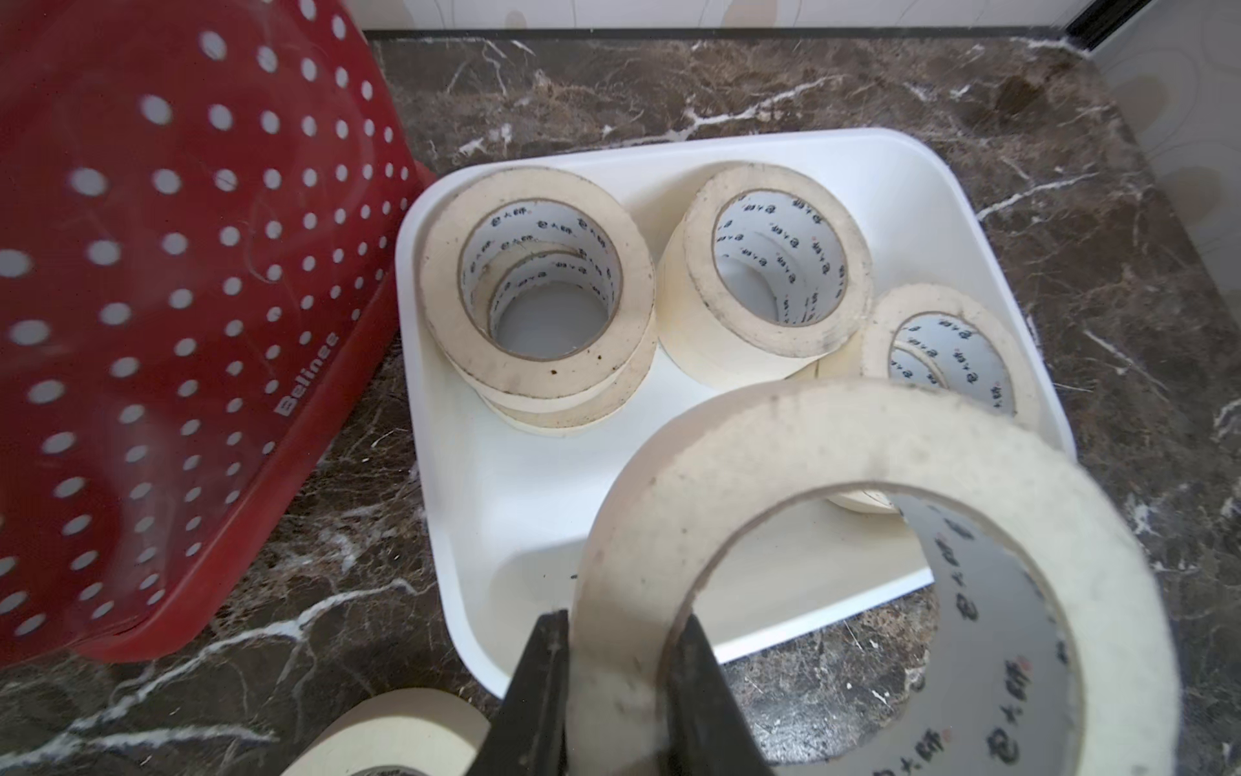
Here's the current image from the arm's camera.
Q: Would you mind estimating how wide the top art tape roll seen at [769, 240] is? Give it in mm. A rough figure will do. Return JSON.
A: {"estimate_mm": 108}
